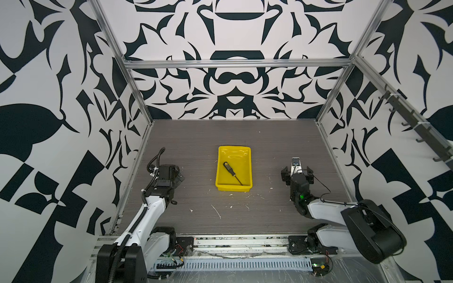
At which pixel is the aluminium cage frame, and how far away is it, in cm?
(405, 104), 65.9 cm
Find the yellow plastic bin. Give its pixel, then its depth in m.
(234, 173), 0.958 m
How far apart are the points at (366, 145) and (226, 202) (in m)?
0.74
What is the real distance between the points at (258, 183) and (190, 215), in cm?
37.7
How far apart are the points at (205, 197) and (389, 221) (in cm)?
68.5
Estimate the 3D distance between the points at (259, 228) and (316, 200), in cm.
29.1
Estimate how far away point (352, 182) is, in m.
0.96
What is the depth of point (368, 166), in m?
0.85
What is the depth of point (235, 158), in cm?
104.4
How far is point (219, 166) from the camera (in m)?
0.92
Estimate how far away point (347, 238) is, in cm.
51.3
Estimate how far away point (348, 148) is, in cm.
99.2
